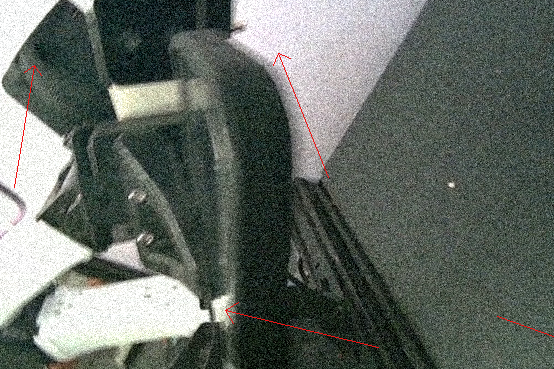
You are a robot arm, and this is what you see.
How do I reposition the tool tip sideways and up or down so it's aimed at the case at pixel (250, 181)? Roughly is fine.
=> left 1 mm; up 44 mm
